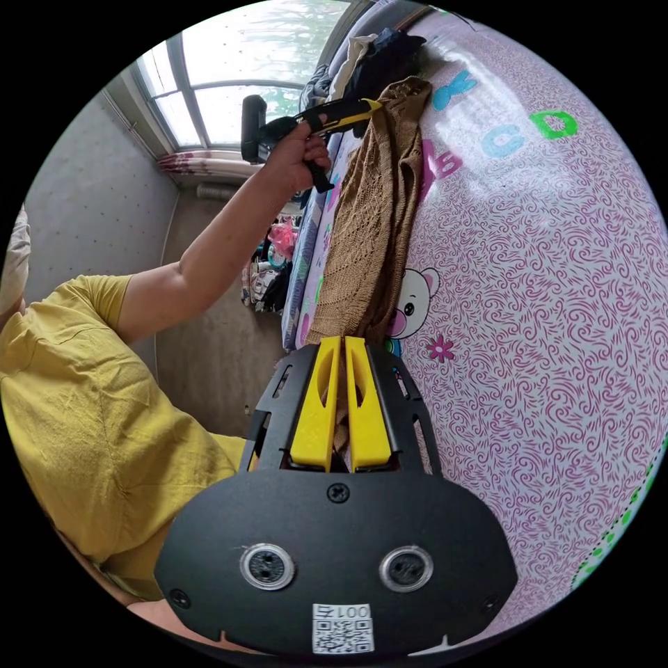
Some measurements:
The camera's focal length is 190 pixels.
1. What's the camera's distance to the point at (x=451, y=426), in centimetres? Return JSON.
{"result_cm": 18.6}
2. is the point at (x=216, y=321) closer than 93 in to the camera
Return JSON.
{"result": false}
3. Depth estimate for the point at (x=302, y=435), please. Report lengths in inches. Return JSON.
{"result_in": 2.6}
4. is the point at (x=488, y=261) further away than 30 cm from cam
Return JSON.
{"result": false}
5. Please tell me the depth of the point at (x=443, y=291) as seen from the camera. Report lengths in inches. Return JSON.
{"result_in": 8.9}
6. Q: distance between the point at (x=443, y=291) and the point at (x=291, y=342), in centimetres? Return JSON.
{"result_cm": 117.8}
